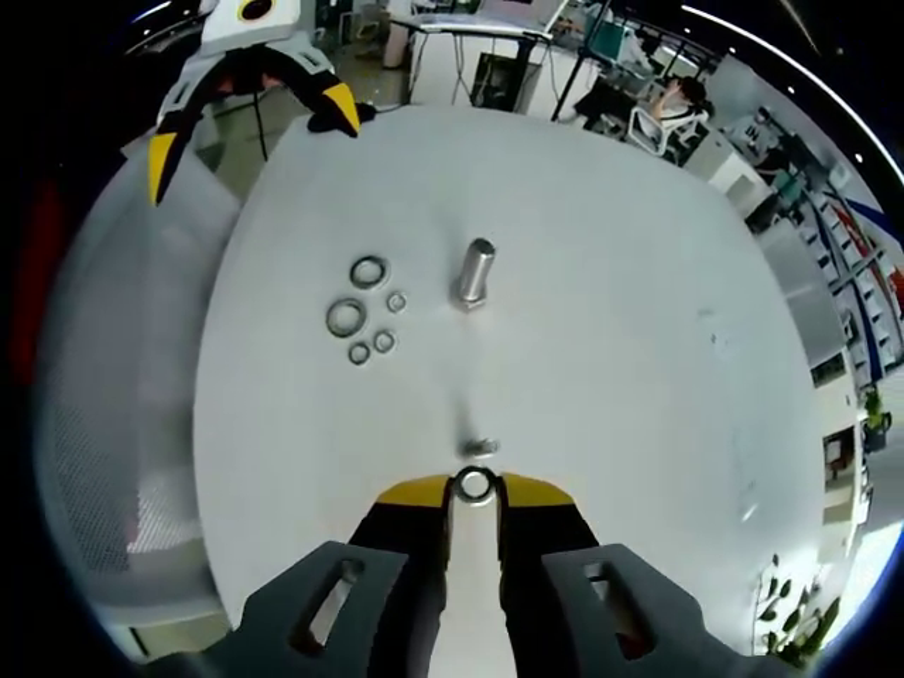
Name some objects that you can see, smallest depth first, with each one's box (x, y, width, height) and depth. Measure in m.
1. large silver bolt: [452, 239, 44, 72], 0.234 m
2. white desk: [194, 107, 629, 570], 0.278 m
3. white office chair: [627, 106, 81, 51], 1.406 m

